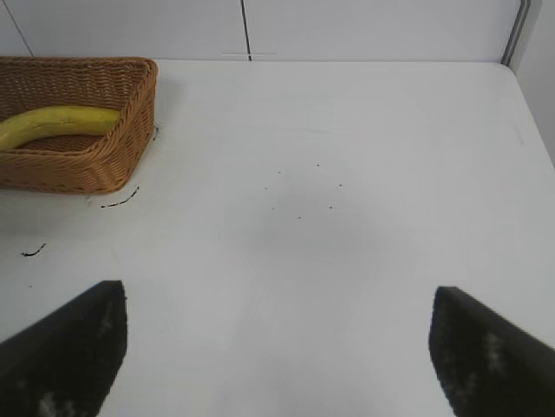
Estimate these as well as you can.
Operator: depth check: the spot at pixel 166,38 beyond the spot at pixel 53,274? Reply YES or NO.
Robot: YES
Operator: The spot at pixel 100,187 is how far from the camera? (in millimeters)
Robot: ~492 mm
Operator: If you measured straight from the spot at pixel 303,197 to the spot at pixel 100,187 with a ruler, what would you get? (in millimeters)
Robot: ~225 mm
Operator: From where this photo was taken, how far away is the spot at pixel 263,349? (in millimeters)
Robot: ~375 mm
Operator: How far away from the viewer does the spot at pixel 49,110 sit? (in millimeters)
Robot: ~570 mm
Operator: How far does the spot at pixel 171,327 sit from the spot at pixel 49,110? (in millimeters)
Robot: ~346 mm
